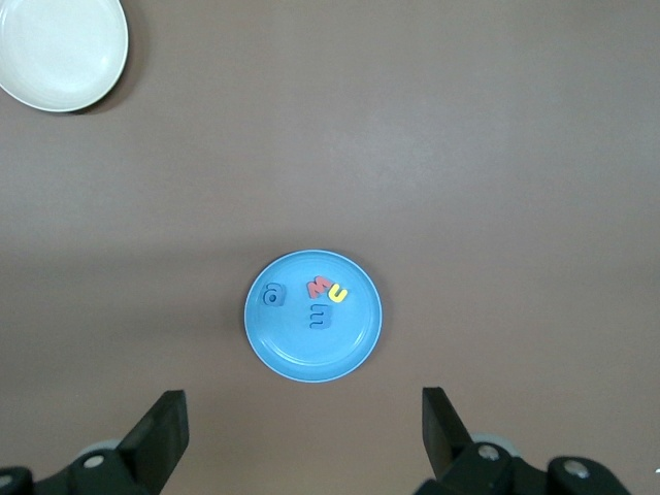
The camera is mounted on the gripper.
* **distance from fingertips to the blue plate at pixel 312,304:** 0.426 m.
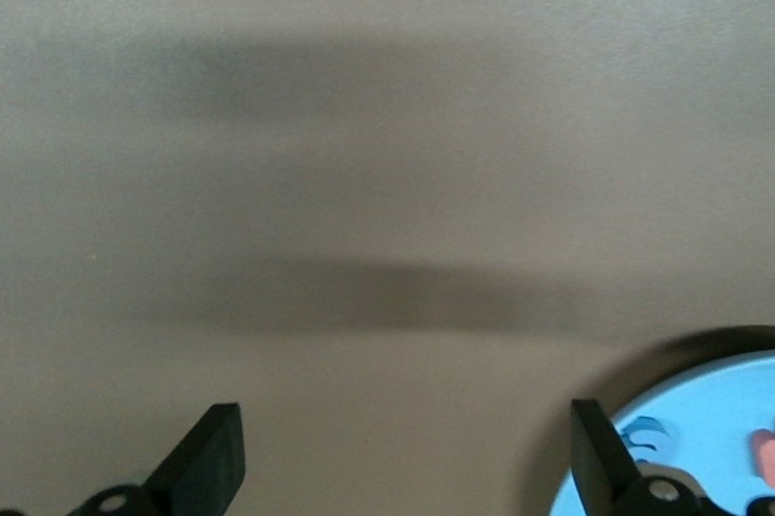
* **distance from fingertips to the blue plate at pixel 705,413:** 0.148 m.
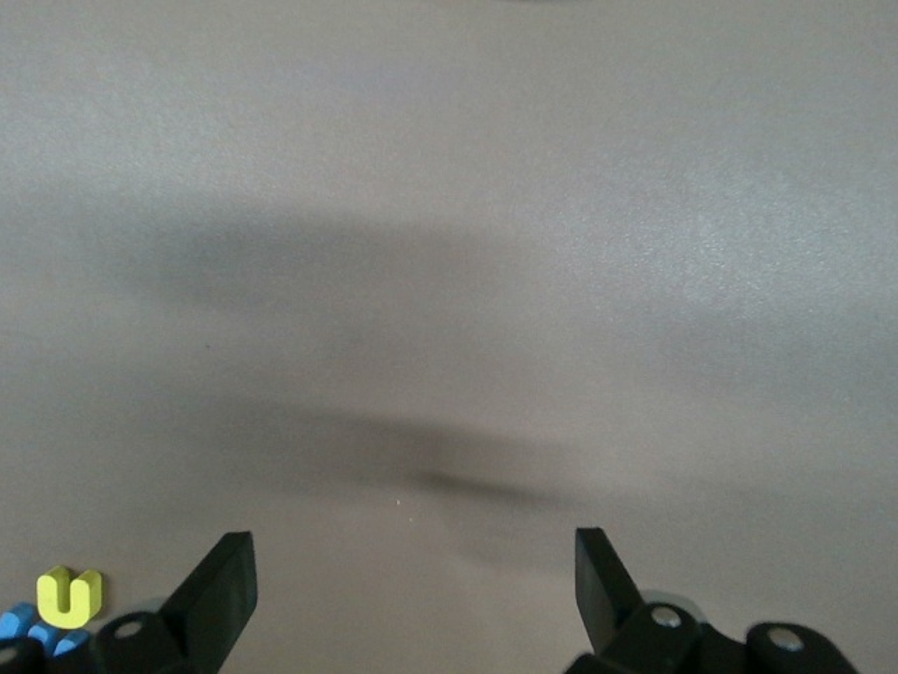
* **distance from fingertips to the yellow letter at pixel 66,604:** 0.181 m.
